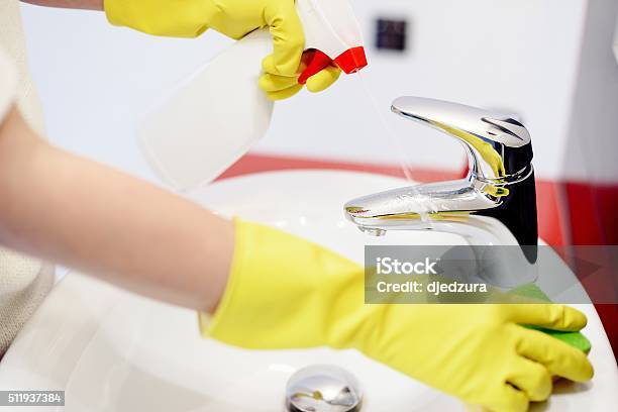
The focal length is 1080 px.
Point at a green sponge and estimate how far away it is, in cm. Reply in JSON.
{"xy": [555, 333], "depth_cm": 82.4}
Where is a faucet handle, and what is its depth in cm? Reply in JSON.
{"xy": [476, 134], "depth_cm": 80.9}
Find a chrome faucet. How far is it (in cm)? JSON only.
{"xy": [471, 196], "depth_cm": 84.7}
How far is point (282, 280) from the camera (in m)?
0.736
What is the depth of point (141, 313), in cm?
97.8
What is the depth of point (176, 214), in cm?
71.2
